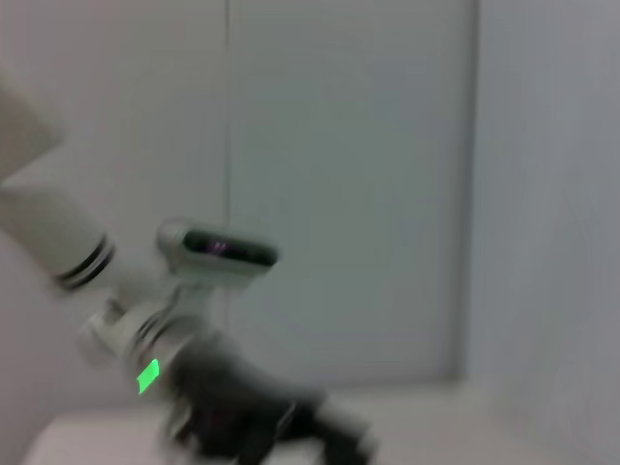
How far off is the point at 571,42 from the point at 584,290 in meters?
0.27

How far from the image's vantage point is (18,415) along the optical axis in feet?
2.40

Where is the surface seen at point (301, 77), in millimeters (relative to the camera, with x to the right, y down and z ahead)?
(-12, -211, 821)

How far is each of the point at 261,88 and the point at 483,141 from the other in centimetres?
30.3

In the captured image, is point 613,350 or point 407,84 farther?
point 407,84

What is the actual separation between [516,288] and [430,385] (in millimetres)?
224

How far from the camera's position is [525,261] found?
0.72 meters

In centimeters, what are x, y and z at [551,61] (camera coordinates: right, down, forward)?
(26.9, -19.1, 67.4)

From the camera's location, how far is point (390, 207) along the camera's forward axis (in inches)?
34.07

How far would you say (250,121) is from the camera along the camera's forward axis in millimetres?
802

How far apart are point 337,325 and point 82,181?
0.39 meters

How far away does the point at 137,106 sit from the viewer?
76.2 centimetres

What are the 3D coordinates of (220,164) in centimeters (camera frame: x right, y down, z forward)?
(-11.7, -9.0, 79.2)

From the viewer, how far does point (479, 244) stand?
0.82 meters

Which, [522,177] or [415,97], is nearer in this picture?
[522,177]

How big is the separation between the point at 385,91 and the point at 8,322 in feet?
1.88

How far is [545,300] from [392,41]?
0.42 meters

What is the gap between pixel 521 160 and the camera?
719 millimetres

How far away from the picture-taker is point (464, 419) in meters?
0.85

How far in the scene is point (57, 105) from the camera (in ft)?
2.41

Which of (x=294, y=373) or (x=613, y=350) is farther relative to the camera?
(x=294, y=373)
